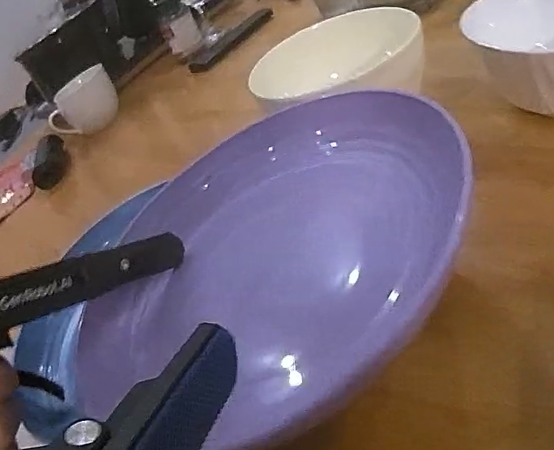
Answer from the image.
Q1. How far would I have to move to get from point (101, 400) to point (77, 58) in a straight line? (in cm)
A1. 58.2 cm

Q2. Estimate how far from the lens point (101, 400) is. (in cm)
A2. 19.5 cm

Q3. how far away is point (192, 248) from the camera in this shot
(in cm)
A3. 27.8 cm

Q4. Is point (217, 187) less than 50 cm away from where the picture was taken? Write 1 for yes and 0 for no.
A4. 1

